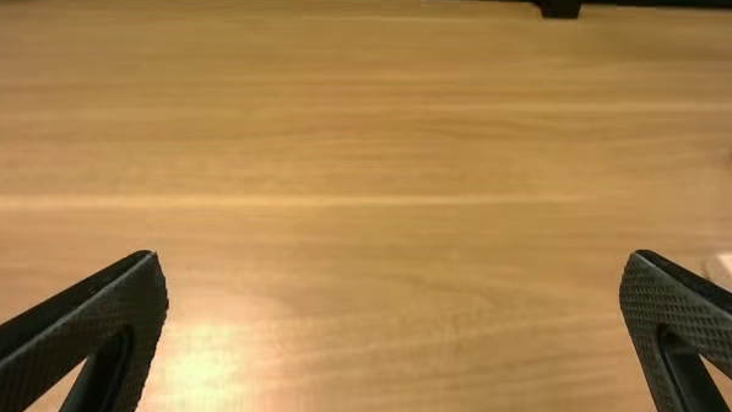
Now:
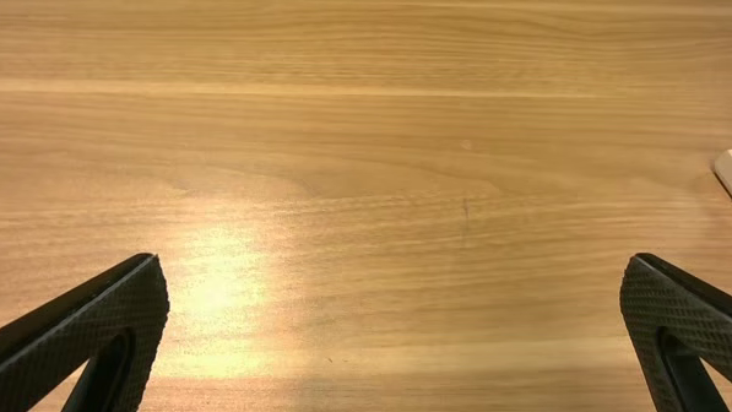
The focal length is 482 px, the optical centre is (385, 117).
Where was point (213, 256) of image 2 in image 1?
[196, 390]
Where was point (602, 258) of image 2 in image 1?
[599, 378]
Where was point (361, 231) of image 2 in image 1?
[349, 355]
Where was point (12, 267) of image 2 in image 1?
out of view
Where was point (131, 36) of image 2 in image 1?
[123, 147]
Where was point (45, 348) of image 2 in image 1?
on the gripper
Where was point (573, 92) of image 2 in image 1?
[559, 195]
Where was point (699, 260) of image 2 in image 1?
hidden
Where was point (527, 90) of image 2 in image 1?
[514, 194]
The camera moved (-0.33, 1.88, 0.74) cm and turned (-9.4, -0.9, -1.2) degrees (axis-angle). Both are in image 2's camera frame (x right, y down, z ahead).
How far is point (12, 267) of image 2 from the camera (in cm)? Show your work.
In image 1: out of view, so can't triangulate
Depth by eye ≈ 20.9 cm
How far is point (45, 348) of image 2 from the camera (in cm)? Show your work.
In image 1: it moves with the camera, so can't triangulate
Depth by eye ≈ 5.9 cm
